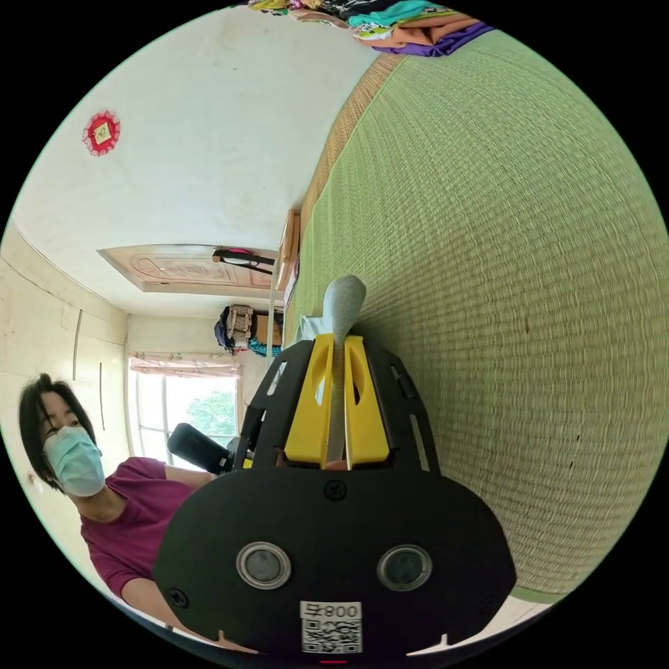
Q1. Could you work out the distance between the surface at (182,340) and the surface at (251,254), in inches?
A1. Roughly 102.7 inches.

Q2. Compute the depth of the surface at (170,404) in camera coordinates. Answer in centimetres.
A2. Roughly 282.4 centimetres.

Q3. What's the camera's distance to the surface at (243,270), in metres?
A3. Roughly 1.744 metres.

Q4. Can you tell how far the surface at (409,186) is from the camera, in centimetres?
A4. Roughly 19.5 centimetres.

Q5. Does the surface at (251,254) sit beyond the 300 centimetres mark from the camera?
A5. No.

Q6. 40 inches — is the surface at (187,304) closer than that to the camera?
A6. No.

